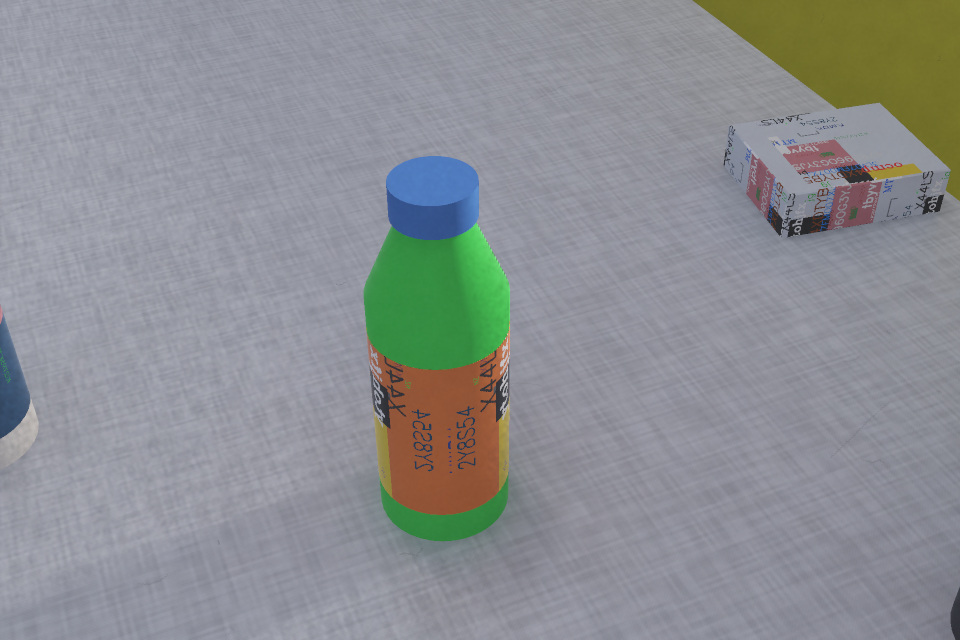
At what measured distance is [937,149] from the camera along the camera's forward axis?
1000 mm

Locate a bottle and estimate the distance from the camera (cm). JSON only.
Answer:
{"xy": [439, 355], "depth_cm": 40.7}

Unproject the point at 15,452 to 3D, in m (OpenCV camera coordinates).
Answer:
(-0.190, 0.054, 0.500)

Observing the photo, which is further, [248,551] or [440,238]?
[248,551]

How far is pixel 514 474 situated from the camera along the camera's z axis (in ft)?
1.617

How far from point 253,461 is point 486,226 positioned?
7.61 inches

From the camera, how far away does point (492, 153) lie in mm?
685

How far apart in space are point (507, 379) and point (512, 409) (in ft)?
0.280

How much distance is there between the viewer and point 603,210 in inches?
25.20

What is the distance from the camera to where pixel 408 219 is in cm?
38.7

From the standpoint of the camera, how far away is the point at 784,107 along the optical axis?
0.723 meters

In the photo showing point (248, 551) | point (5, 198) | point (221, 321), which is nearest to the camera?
point (248, 551)

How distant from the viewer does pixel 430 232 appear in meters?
0.388

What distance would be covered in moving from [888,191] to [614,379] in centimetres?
19.1

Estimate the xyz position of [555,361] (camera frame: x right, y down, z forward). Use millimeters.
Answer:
(34, 19, 547)

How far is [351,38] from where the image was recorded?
0.799 meters

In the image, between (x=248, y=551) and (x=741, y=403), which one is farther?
(x=741, y=403)

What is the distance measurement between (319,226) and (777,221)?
0.234 metres
